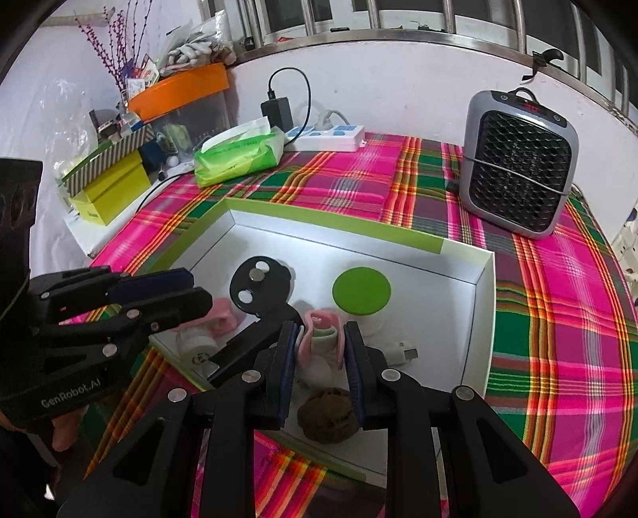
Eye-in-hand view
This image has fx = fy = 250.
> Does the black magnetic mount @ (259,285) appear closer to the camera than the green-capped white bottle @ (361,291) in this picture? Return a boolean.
False
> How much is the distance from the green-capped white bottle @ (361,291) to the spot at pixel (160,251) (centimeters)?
Straight line: 24.1 centimeters.
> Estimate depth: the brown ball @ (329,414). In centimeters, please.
The brown ball @ (329,414) sits about 9.7 centimeters away.
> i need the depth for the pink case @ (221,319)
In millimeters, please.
Maybe 151 millimeters.
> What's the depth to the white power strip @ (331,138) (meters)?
Depth: 0.346 meters.
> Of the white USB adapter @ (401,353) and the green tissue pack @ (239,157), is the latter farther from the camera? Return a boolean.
True
